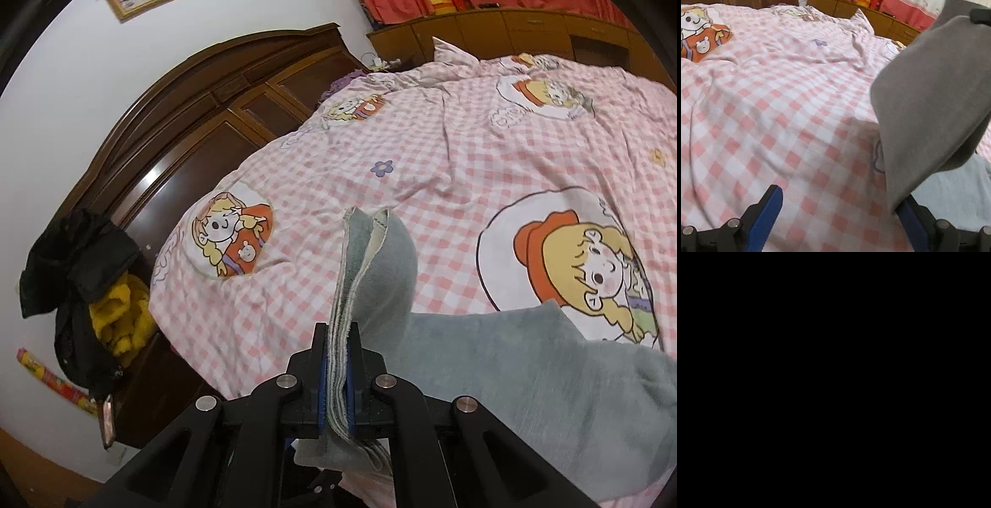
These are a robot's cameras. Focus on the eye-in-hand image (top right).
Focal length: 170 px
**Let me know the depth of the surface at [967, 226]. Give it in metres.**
0.170 m, roughly.

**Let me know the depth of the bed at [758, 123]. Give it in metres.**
0.204 m, roughly.

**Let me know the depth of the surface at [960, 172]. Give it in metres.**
0.232 m, roughly.

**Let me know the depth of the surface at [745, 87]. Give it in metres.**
0.232 m, roughly.

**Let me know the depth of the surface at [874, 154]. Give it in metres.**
0.219 m, roughly.

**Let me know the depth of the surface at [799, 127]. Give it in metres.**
0.216 m, roughly.

